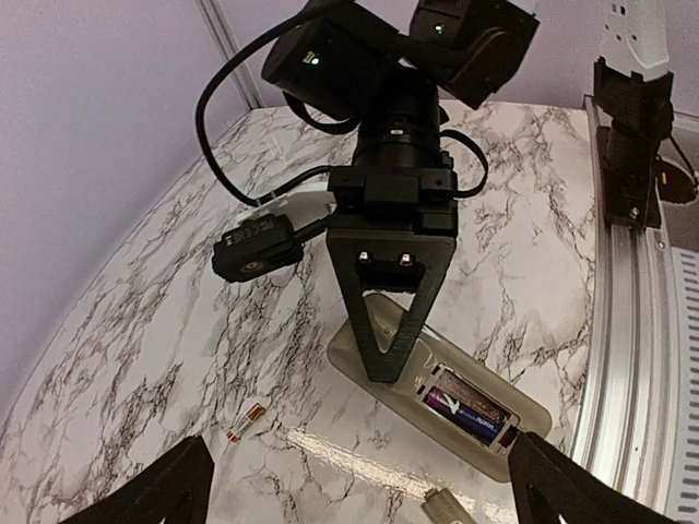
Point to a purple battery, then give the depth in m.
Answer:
(469, 409), 0.175 m

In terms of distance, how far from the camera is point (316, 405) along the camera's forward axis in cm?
30.3

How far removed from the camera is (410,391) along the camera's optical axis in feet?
0.597

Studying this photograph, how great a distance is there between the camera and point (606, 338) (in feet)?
0.861

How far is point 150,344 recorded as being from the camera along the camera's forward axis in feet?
1.319

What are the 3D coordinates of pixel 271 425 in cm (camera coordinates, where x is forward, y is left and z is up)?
(30.0, 7.5, -13.7)

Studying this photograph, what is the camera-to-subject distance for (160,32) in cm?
56.4

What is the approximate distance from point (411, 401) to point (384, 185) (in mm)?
110

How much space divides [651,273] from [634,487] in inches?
7.92

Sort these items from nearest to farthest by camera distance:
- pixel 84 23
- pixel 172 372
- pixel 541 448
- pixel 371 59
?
pixel 541 448
pixel 371 59
pixel 172 372
pixel 84 23

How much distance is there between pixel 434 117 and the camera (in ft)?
0.732

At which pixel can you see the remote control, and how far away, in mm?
(511,413), 170 mm

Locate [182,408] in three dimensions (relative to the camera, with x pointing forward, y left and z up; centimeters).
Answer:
(33.2, 17.8, -14.3)

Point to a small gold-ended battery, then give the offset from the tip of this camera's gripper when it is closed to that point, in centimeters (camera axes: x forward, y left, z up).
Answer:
(246,421), offset (21.3, 10.1, -8.5)

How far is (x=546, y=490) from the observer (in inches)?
2.76

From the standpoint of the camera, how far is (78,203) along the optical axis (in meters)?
0.511

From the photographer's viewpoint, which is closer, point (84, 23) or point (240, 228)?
point (240, 228)

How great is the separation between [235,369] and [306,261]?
144 mm

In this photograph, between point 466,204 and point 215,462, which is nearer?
point 215,462

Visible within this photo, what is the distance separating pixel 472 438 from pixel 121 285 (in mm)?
541
